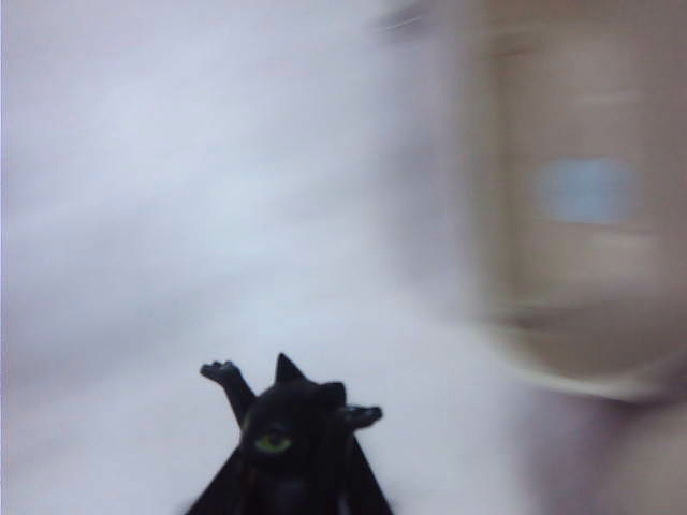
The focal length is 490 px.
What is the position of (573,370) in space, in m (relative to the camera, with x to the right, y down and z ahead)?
(0.101, 0.052, 0.220)

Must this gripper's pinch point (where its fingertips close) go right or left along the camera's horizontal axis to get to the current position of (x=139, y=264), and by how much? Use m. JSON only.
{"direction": "left", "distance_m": 0.079}

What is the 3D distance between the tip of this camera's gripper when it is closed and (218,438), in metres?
0.122

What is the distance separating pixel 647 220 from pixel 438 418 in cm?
12.9

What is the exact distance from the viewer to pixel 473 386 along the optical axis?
21.6 centimetres

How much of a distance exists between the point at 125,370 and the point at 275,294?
6.8 cm

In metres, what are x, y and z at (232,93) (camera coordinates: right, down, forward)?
(-0.052, -0.071, 0.216)

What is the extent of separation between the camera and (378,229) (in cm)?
21.8

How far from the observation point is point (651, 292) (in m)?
0.214

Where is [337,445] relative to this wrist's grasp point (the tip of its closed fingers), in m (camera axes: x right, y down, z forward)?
(0.007, -0.003, -0.007)

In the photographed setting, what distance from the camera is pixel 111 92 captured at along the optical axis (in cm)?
21.0

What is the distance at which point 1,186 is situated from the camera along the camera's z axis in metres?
0.202

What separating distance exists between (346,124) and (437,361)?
11.3 centimetres

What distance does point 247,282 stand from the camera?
0.688 feet

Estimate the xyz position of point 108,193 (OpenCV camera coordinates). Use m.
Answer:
(-0.101, -0.026, 0.207)

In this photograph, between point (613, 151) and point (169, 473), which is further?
point (613, 151)

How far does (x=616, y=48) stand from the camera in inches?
8.93

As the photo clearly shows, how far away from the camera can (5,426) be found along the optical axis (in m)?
0.194

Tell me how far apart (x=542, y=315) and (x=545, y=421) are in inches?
1.83

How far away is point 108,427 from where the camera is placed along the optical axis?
19.8 cm

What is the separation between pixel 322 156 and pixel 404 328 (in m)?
0.085

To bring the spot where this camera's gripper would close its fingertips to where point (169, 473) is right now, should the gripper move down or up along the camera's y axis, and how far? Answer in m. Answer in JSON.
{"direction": "down", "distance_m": 0.051}

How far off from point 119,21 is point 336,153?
0.110 m

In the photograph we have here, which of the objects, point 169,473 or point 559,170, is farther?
point 559,170
